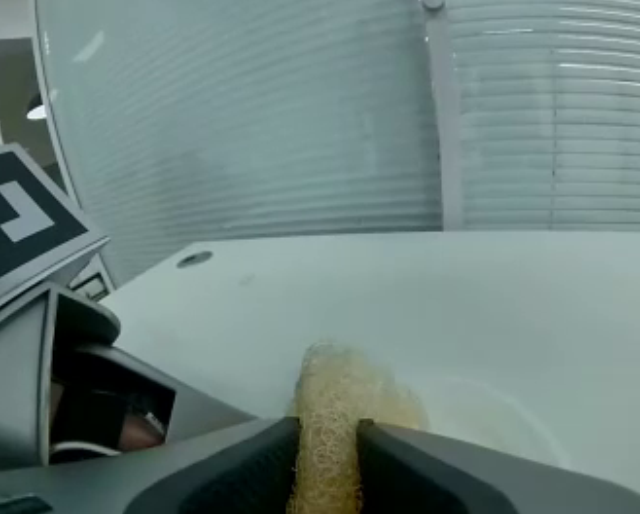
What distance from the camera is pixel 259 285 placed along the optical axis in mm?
358

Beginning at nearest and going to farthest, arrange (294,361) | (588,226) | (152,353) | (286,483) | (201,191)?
(286,483)
(294,361)
(152,353)
(588,226)
(201,191)

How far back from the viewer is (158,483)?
0.173ft

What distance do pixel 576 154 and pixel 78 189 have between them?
1.283m

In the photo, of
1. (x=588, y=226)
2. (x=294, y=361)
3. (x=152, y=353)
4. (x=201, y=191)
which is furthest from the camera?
(x=201, y=191)

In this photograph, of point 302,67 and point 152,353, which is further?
point 302,67

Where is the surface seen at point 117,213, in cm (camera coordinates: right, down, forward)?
(-60.7, -13.6, 78.4)

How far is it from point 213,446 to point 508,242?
0.382 m

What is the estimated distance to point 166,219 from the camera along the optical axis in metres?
0.710

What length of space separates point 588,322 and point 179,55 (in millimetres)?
746

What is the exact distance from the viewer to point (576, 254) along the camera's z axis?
271mm

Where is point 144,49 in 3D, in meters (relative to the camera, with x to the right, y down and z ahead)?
(-0.383, -0.453, 0.516)

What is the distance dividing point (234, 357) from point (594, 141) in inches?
21.61

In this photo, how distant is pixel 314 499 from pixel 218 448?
44 millimetres

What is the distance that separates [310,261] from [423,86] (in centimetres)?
30.8

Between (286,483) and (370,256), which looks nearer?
(286,483)

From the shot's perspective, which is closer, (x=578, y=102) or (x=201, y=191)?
(x=578, y=102)

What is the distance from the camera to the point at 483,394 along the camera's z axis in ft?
0.508

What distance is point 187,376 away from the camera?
8.95 inches

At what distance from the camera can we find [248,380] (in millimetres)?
212

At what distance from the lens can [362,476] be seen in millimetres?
90

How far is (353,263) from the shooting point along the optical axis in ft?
1.183

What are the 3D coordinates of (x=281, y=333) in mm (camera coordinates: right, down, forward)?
(-36, 70, 260)
